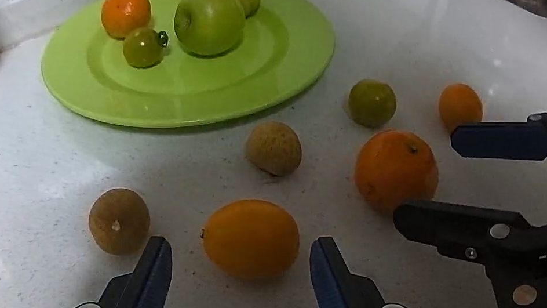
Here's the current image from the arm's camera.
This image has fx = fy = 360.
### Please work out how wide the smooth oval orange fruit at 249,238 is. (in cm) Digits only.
3.8

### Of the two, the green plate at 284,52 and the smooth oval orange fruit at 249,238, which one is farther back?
green plate

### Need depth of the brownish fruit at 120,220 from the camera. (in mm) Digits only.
138

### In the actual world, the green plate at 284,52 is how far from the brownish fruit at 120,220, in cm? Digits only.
16.6

